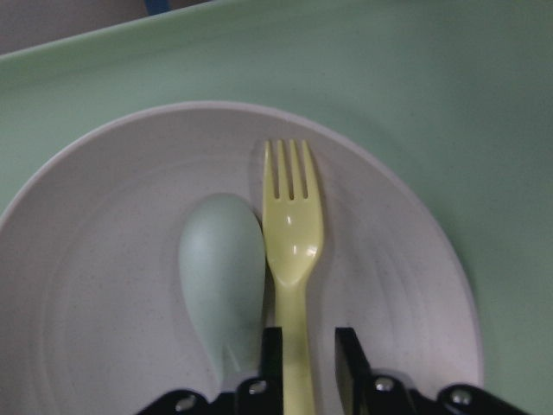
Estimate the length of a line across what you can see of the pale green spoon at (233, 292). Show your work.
Real size: about 3.4 cm
Edges: (181, 292), (263, 292)
Size in pixels = 263 - 181 = 82 px
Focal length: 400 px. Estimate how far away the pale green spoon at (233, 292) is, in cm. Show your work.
Distance from the camera = focal length * real size / size in pixels = 400 * 3.4 / 82 = 16.6 cm
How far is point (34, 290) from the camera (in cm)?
17.0
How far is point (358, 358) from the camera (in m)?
0.126
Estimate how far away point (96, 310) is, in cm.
17.9
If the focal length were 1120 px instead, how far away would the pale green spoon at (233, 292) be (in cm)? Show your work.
Distance from the camera = focal length * real size / size in pixels = 1120 * 3.4 / 82 = 46.4 cm
